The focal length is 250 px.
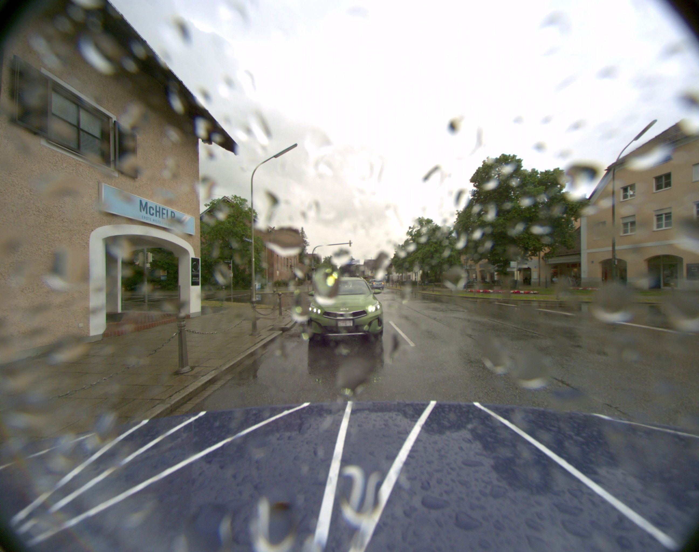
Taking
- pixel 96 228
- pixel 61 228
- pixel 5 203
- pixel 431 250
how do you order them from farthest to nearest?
pixel 431 250 > pixel 96 228 > pixel 61 228 > pixel 5 203

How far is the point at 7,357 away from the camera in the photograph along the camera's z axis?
13.2 feet

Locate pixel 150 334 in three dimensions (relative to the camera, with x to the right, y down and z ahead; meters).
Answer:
(-5.44, 1.50, 6.66)

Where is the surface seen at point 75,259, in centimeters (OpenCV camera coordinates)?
(-559, -39, 499)

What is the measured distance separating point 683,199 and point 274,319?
30.0 m

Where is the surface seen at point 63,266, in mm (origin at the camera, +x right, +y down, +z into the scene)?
(-5624, -242, 4806)

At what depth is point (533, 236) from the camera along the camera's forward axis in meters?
21.2

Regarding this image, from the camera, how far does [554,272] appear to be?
120 feet

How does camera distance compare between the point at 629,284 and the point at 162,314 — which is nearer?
the point at 162,314

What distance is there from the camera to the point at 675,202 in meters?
18.7

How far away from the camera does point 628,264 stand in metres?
21.7

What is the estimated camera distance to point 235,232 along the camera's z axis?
99.2 ft

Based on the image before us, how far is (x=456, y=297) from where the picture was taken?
2006 centimetres

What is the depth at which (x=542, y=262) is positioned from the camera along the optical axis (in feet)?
101

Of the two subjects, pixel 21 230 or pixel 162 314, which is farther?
pixel 162 314

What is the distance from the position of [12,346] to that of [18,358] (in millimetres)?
245

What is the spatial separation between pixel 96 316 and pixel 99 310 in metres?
0.14

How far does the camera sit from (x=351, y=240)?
34414mm

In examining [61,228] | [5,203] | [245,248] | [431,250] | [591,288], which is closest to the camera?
[5,203]

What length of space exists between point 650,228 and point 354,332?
2930 cm

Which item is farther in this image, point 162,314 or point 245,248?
point 245,248

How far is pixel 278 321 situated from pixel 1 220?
6.13 m

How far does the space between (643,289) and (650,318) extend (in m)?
2.48
